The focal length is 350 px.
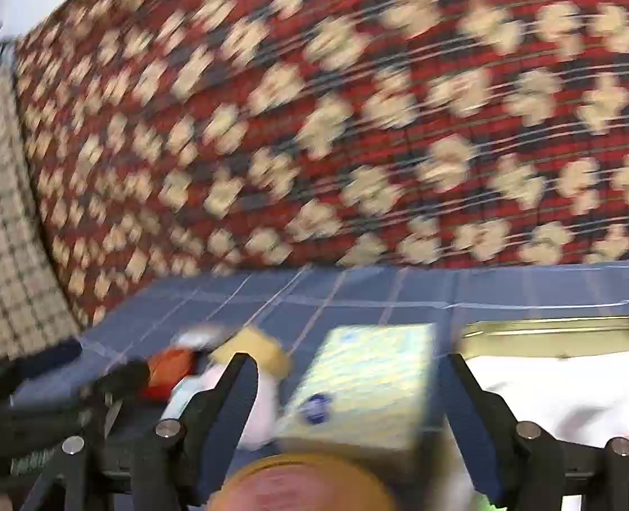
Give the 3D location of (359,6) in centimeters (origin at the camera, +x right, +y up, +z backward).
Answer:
(4.7, 30.8, -34.5)

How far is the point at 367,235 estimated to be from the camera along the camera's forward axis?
49.6cm

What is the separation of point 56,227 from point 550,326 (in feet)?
3.750

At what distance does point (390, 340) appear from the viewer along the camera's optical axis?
0.269 m

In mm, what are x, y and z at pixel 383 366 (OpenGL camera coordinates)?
(50, -81, -242)

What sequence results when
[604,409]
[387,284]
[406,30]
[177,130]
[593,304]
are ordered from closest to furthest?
[604,409] → [593,304] → [406,30] → [387,284] → [177,130]

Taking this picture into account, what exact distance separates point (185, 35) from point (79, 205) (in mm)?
563

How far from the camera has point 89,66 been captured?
21.98 inches

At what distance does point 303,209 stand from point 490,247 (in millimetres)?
275

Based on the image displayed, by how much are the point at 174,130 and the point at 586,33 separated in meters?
0.623

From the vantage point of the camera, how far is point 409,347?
0.833 ft

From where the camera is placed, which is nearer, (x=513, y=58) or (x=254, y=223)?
(x=513, y=58)

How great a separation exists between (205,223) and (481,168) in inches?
17.79

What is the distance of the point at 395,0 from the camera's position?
12.82 inches

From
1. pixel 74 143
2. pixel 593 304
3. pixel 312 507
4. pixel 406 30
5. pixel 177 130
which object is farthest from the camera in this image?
pixel 74 143

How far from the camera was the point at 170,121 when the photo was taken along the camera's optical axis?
20.40 inches

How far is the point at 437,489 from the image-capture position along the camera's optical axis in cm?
16.6

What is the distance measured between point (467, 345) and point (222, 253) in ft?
1.530

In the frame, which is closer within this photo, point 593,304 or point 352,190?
point 593,304

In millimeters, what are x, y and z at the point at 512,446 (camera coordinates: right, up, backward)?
(46, -46, -64)

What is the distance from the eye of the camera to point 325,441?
0.194 meters

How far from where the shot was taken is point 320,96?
16.43 inches

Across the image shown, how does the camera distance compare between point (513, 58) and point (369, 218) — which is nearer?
point (513, 58)
